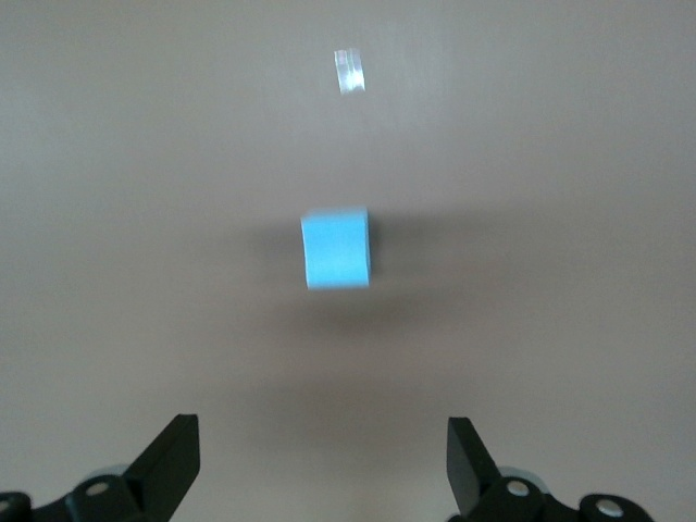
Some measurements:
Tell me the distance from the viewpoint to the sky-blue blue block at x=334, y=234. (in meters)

0.382 meters, roughly.

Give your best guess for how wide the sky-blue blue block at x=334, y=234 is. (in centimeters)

That'd be about 5.7 centimeters.

